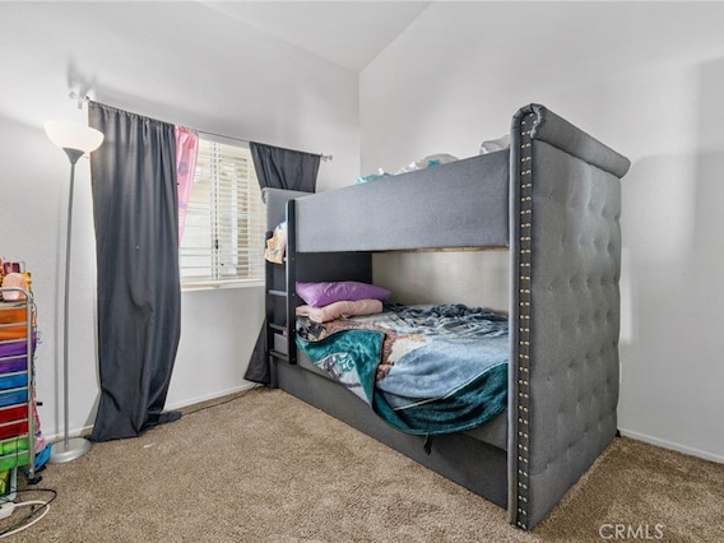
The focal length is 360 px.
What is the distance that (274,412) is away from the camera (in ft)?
7.77

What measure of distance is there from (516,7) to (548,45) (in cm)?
37

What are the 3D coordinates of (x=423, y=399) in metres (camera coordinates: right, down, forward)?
(0.27, 0.55, 1.56)

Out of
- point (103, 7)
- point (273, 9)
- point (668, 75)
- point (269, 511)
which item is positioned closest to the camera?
point (269, 511)

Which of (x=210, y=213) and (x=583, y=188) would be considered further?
(x=210, y=213)

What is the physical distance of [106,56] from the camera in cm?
217

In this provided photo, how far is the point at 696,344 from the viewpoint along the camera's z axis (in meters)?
1.76

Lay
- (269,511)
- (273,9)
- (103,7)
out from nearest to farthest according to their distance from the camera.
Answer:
(269,511)
(103,7)
(273,9)

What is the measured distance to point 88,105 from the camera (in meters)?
2.07

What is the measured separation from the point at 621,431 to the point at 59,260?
3253mm

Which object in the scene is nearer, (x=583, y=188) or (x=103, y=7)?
(x=583, y=188)

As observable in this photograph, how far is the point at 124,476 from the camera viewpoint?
167 cm

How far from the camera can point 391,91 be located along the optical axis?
3227 mm

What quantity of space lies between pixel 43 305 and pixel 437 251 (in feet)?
8.20

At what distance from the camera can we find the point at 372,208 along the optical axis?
1884 mm

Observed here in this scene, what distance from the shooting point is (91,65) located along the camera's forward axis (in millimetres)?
2120

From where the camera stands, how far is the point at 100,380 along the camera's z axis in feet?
6.93

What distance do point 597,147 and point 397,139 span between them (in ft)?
6.19

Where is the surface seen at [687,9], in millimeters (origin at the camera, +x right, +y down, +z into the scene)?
(1563, -1256, 1740)

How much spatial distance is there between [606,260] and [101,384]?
2766 mm

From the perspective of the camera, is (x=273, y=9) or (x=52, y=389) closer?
(x=52, y=389)

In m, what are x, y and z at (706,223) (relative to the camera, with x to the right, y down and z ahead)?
(1.64, -0.23, 1.72)

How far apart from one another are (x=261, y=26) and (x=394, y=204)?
2.13m
